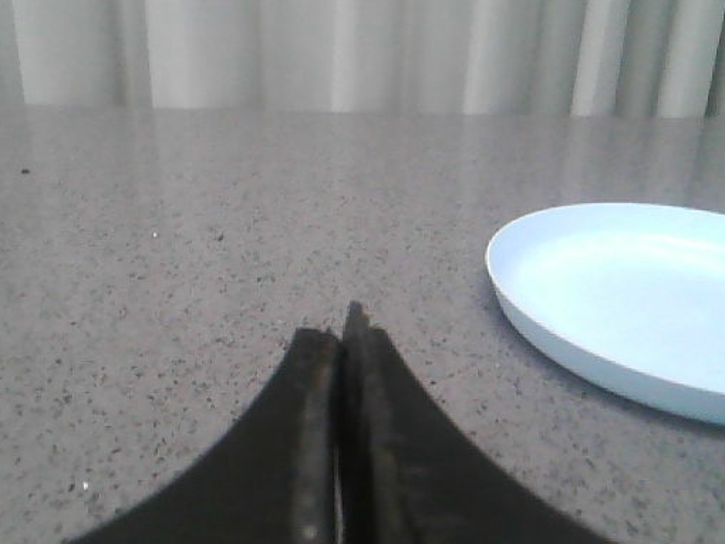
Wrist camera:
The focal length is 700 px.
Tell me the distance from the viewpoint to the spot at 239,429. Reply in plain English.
Around 82 mm.
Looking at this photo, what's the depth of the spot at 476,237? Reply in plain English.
I'd estimate 410 mm.
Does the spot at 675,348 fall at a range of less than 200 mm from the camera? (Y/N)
N
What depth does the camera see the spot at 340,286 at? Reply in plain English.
Close to 349 mm.
